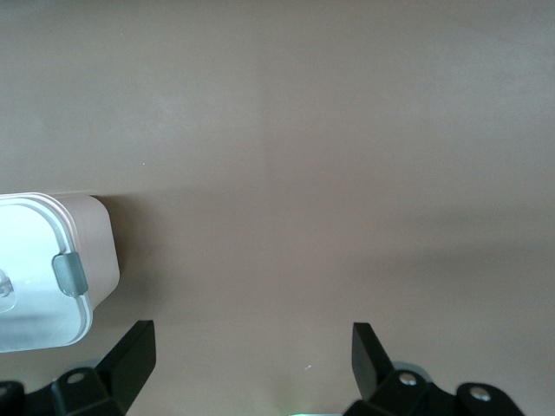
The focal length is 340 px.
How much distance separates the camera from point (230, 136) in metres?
0.581

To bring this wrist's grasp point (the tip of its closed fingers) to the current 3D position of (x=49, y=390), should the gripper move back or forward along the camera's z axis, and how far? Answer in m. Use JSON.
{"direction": "back", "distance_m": 0.056}

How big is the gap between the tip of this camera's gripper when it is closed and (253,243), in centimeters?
45.1

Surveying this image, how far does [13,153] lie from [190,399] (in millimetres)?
591

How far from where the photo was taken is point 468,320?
0.608m

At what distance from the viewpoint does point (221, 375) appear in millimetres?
670

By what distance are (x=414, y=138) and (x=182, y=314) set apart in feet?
1.749

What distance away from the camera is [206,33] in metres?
0.553

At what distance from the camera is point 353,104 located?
0.555 meters

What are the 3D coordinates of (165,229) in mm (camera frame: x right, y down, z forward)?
(-212, 37, 622)

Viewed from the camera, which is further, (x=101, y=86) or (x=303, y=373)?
(x=303, y=373)

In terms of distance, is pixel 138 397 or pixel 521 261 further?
pixel 138 397

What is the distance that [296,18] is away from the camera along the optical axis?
538 mm

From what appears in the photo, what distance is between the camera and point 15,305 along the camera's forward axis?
0.491 metres

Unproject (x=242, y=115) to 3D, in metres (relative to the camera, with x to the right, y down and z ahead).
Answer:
(-0.064, -0.160, 0.573)

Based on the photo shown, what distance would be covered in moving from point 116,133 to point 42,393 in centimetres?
56.9

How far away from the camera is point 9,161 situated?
622 millimetres

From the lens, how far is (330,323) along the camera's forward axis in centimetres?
63.1

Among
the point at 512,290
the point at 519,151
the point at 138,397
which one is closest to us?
the point at 519,151

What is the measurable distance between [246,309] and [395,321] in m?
0.280

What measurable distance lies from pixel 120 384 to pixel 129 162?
55.3 centimetres

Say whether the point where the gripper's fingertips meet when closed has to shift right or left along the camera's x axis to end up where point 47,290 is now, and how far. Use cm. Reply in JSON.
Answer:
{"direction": "left", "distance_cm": 32.8}

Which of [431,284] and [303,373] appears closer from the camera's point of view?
[431,284]

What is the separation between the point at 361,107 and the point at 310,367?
49.1 centimetres

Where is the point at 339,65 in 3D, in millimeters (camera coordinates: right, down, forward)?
(98, -235, 546)

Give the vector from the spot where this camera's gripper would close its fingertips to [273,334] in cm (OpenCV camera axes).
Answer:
(-0.1, 18.2, 48.1)

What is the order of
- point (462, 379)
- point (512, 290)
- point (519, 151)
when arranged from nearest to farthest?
point (519, 151), point (512, 290), point (462, 379)
